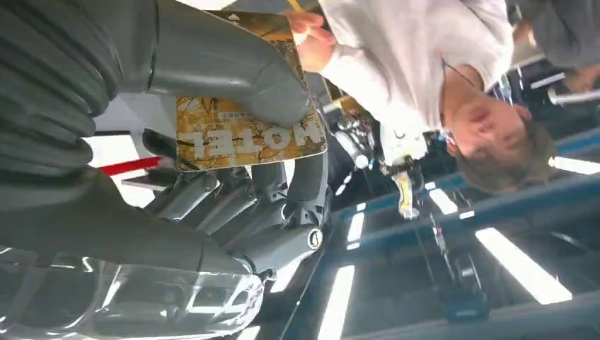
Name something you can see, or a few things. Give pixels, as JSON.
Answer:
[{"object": "yellow-brown card", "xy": [241, 130]}]

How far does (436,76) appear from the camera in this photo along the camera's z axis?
0.801m
